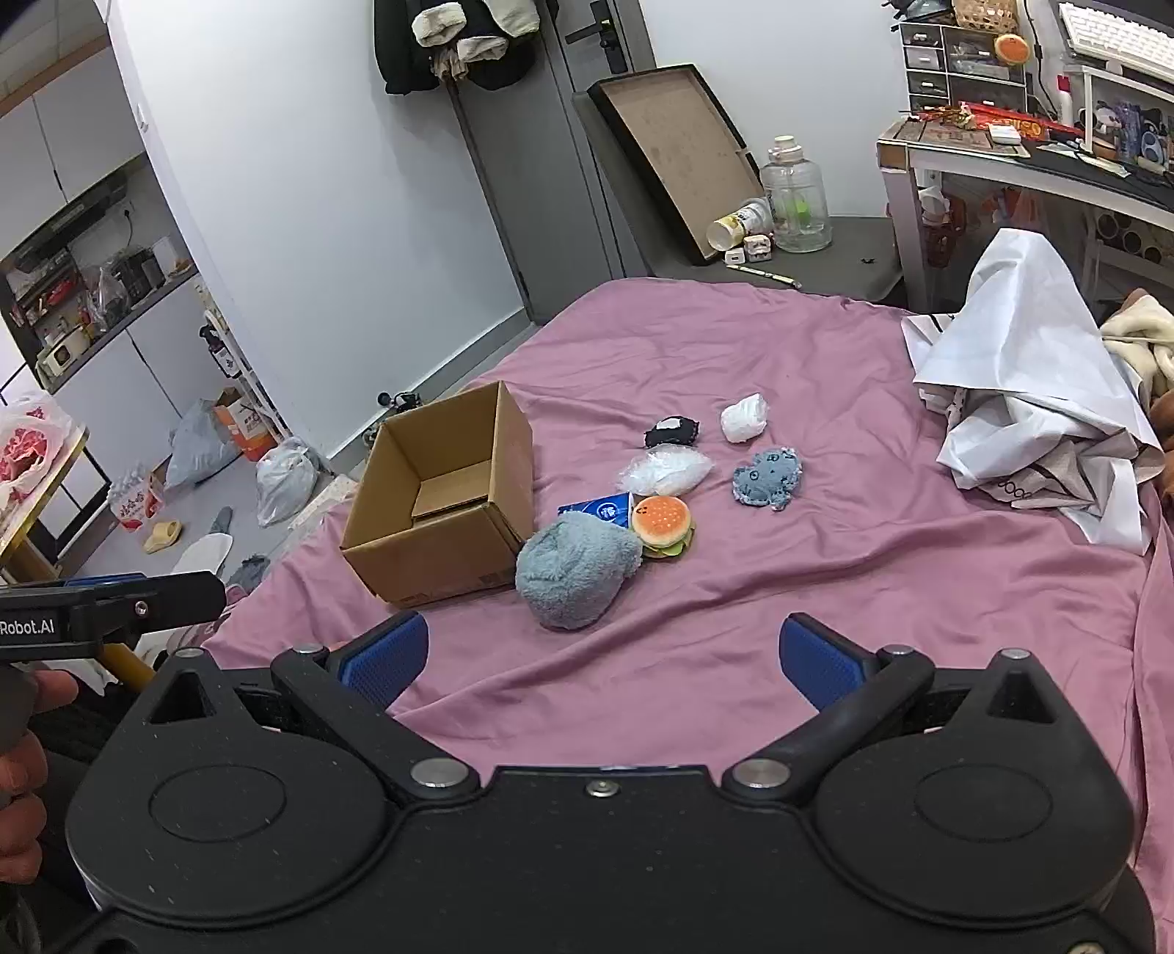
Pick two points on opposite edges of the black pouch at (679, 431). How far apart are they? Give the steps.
Actual span ≈ 5.3 cm
Endpoints: (645, 433), (698, 430)
Span in the image = √((698 - 645)² + (433 - 430)²) = 53 px
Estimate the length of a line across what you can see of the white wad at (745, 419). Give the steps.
Actual span ≈ 5.1 cm
Endpoints: (722, 432), (768, 408)
Span in the image = √((768 - 722)² + (432 - 408)²) = 52 px
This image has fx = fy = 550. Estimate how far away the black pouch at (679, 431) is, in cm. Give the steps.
Distance from the camera = focal length · actual span / span in the image = 550 · 5.3 / 53 = 55.0 cm
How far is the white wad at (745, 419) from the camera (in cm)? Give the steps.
Distance from the camera = focal length · actual span / span in the image = 550 · 5.1 / 52 = 53.9 cm
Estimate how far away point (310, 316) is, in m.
1.362
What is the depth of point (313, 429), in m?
1.477
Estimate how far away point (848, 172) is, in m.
0.929
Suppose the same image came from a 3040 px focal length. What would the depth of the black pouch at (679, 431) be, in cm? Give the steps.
Distance from the camera = focal length · actual span / span in the image = 3040 · 5.3 / 53 = 304.0 cm
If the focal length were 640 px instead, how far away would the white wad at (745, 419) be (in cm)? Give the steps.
Distance from the camera = focal length · actual span / span in the image = 640 · 5.1 / 52 = 62.8 cm
